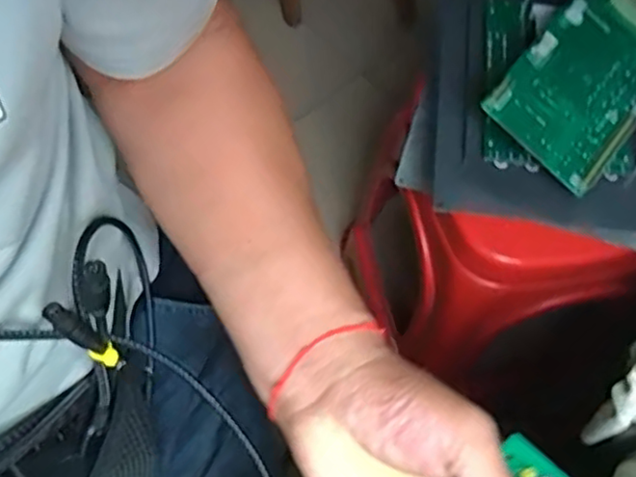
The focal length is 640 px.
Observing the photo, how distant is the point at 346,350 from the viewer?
28.7 centimetres

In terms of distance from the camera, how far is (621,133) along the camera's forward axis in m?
0.579

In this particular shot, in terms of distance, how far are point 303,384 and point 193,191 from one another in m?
0.109

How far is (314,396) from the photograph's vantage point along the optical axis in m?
0.287

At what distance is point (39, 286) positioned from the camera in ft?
1.037

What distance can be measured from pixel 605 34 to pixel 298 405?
0.496 m

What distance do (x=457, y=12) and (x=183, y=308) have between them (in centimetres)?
44.5

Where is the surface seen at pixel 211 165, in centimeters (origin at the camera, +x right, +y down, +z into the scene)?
(-5.1, -3.4, 32.5)

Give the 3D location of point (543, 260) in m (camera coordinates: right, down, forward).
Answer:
(0.230, 0.025, 0.639)

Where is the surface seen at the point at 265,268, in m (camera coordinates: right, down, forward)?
(-0.024, 0.016, 0.309)

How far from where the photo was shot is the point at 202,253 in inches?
12.78

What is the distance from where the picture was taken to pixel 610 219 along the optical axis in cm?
57.2

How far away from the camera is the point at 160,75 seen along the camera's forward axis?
1.085 feet

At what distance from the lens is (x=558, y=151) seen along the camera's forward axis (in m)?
0.550

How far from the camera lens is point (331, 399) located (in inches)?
11.03

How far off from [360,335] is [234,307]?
0.065 metres

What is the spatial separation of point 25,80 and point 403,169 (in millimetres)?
481

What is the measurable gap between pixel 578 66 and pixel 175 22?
41.1cm
